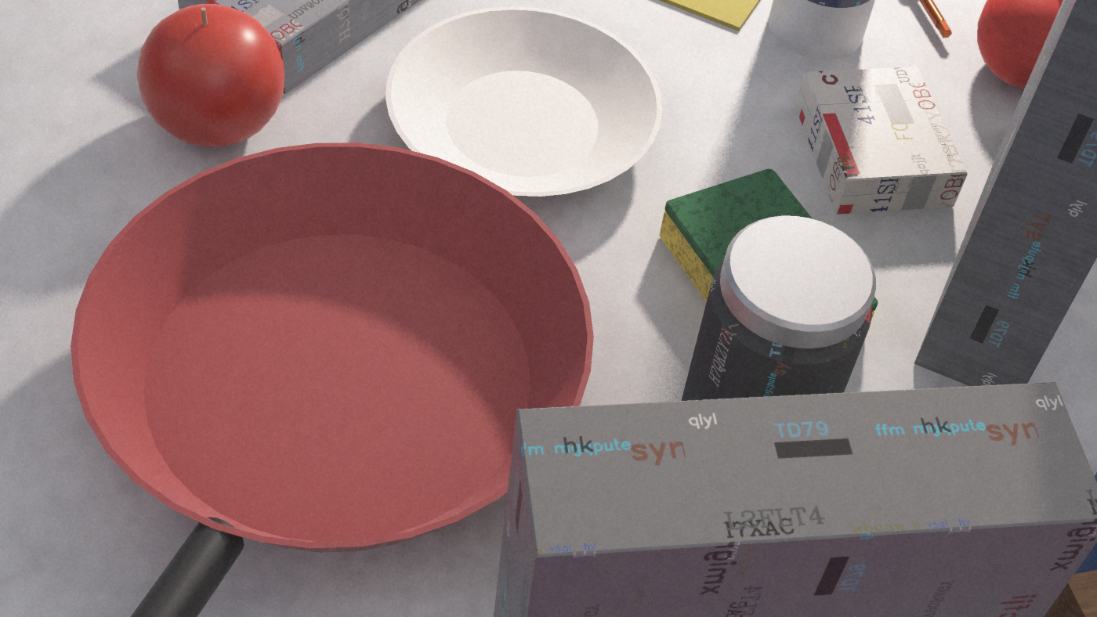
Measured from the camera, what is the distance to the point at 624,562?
50.3cm

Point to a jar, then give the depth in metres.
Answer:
(783, 313), 0.604 metres

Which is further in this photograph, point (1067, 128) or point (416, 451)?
point (416, 451)

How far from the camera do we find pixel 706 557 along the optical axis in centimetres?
50.7

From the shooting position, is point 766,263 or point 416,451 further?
point 416,451

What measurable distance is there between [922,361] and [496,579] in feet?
0.827

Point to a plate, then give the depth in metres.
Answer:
(525, 99), 0.862 metres

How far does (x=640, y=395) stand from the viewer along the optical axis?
2.424 ft

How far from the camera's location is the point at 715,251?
766 millimetres

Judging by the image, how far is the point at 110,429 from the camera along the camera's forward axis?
658mm

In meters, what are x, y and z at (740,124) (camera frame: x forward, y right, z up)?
(0.870, 0.112, 0.108)

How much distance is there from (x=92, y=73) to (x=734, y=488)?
50.7 centimetres

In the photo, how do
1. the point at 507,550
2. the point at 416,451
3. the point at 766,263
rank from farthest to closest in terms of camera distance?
the point at 416,451
the point at 766,263
the point at 507,550

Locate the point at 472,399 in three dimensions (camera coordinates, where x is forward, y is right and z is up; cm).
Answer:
(72.4, -3.7, -4.4)

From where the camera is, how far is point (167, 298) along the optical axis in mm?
740

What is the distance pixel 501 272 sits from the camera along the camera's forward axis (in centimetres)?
76.3

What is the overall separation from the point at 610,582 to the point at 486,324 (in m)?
0.261

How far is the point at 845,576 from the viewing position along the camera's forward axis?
1.739ft

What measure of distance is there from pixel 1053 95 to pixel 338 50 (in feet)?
1.390
